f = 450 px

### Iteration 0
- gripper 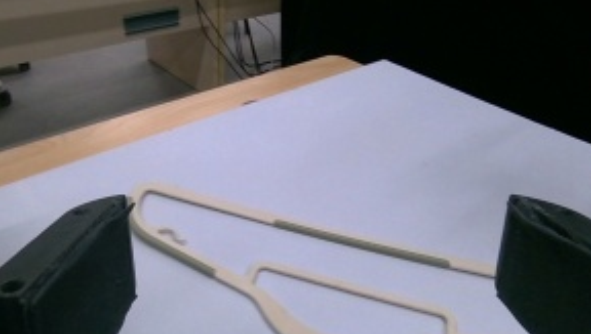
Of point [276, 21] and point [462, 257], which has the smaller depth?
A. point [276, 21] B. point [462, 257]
B. point [462, 257]

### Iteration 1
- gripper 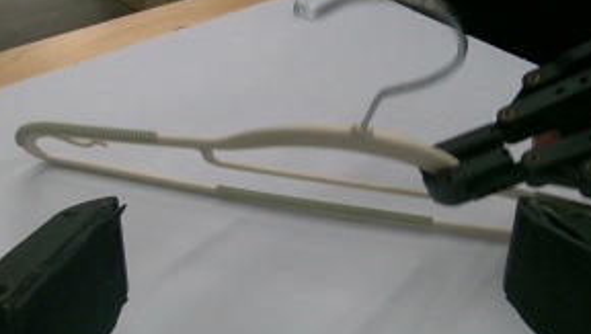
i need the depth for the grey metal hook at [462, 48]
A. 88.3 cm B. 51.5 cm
B. 51.5 cm
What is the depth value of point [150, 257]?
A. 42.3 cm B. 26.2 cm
B. 26.2 cm
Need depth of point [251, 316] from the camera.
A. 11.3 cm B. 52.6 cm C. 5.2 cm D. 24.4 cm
D. 24.4 cm
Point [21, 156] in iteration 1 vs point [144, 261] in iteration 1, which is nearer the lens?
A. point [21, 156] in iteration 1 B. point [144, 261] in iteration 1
B. point [144, 261] in iteration 1

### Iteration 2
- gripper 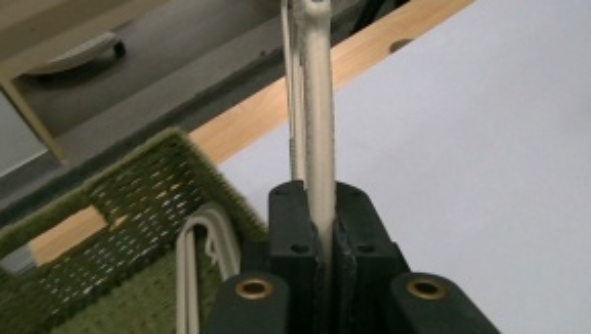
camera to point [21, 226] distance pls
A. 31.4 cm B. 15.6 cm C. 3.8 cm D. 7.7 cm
A. 31.4 cm
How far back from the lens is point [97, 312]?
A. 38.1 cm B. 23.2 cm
A. 38.1 cm
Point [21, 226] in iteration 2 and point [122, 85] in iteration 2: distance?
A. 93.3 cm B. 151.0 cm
B. 151.0 cm
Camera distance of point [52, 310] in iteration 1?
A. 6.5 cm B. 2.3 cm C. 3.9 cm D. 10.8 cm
A. 6.5 cm
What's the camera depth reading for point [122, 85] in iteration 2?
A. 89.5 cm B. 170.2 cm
B. 170.2 cm
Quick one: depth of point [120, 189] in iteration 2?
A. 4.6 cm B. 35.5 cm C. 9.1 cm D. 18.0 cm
B. 35.5 cm
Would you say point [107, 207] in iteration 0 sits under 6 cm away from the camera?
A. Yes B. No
B. No
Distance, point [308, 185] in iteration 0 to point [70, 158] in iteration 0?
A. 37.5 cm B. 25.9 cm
B. 25.9 cm
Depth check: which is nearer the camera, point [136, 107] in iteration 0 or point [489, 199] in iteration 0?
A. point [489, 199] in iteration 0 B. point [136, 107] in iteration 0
A. point [489, 199] in iteration 0
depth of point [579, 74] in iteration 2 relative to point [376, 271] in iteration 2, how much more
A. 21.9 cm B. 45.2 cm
B. 45.2 cm
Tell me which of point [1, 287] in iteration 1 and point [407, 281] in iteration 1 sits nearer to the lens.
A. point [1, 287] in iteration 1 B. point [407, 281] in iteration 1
A. point [1, 287] in iteration 1
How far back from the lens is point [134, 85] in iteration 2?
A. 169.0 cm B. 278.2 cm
A. 169.0 cm
